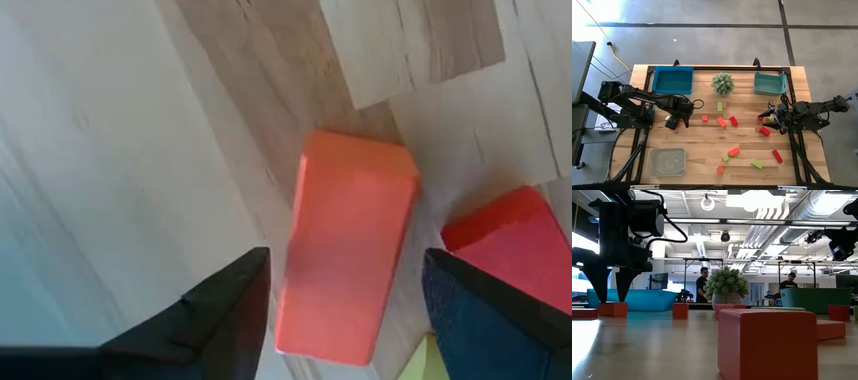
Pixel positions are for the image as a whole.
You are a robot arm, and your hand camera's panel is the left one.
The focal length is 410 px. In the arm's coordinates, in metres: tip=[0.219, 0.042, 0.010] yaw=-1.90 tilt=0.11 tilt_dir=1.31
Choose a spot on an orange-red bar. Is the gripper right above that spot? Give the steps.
Orange-red bar: pixel (344, 263)
Where the gripper would land: (354, 268)
Error right in the picture ≈ -0.002 m
Error up in the picture ≈ 0.003 m
Picture right, in the arm's axes = (cos(yaw), sin(yaw)) = (cos(-1.90), sin(-1.90)) = (-0.323, -0.946)
Picture up, in the arm's axes = (-sin(yaw), cos(yaw)) = (0.946, -0.323)
Move = error right · picture right + error up · picture up = -0.002 · (-0.323, -0.946) + 0.003 · (0.946, -0.323) = (0.003, 0.001) m
New position = tip + move = (0.219, 0.042) + (0.003, 0.001) = (0.222, 0.043) m
Length of the move = √(0.003² + 0.001²) = 0.003 m
Lined up (within 0.02 m)? 0.003 < 0.02, so yes
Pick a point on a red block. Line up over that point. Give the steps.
Red block: pixel (528, 260)
Where the gripper would land: (354, 268)
Error right in the picture ≈ 0.051 m
Error up in the picture ≈ -0.003 m
Picture right, in the arm's axes = (cos(yaw), sin(yaw)) = (cos(-1.90), sin(-1.90)) = (-0.323, -0.946)
Picture up, in the arm's axes = (-sin(yaw), cos(yaw)) = (0.946, -0.323)
Move = error right · picture right + error up · picture up = 0.051 · (-0.323, -0.946) + (-0.003) · (0.946, -0.323) = (-0.019, -0.047) m
New position = tip + move = (0.219, 0.042) + (-0.019, -0.047) = (0.200, -0.005) m
Length of the move = √((-0.019)² + (-0.047)²) = 0.051 m
Already lined up (within 0.02 m)? 0.051 ≥ 0.02, so no
